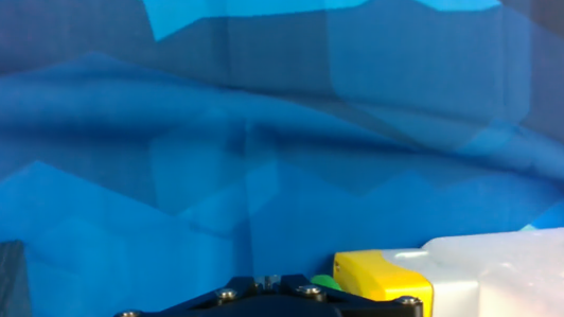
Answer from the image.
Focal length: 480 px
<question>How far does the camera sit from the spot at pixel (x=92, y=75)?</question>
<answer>Around 275 millimetres.</answer>
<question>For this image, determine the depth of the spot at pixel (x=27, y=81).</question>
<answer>Around 263 millimetres.</answer>
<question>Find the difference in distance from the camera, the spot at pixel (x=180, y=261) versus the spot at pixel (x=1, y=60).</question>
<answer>Around 44 millimetres.</answer>
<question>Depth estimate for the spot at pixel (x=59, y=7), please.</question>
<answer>Around 267 millimetres.</answer>
